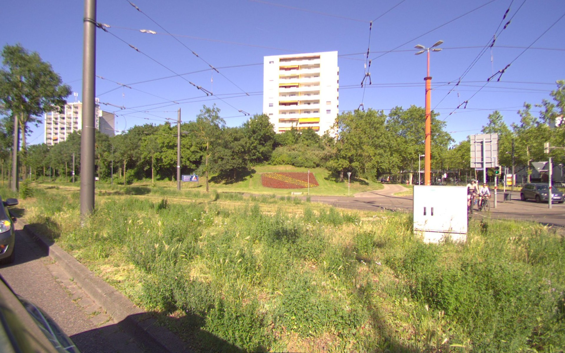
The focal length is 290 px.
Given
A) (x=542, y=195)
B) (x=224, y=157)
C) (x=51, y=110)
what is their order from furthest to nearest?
(x=224, y=157) > (x=542, y=195) > (x=51, y=110)

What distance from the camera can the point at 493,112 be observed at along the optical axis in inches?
2143

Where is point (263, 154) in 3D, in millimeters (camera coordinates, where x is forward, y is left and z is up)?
(53390, 2607, 3699)

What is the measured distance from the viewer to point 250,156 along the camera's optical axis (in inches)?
1865

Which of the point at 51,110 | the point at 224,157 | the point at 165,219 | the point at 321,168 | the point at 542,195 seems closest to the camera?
the point at 165,219

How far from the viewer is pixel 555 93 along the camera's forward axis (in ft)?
119

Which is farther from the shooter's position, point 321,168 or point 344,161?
point 321,168

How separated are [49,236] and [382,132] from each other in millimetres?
74931

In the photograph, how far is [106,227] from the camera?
25.1 feet

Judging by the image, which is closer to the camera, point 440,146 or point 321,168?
point 321,168

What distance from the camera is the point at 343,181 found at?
48.9 m

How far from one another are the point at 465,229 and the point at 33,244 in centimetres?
991

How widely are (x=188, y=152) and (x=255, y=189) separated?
61.7ft

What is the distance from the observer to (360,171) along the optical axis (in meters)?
49.8

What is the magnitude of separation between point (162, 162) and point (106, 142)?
364 inches

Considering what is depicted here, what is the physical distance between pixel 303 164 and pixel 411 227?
46659mm

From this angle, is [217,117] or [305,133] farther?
[305,133]

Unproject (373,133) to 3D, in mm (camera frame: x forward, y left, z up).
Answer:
(71883, -23438, 10072)

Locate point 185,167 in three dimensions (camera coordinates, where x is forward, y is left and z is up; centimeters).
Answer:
(6083, 1925, 160)

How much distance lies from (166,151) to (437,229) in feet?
171

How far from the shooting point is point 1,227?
4984mm

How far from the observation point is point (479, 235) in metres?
7.71

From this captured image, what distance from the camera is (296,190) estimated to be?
42082 millimetres
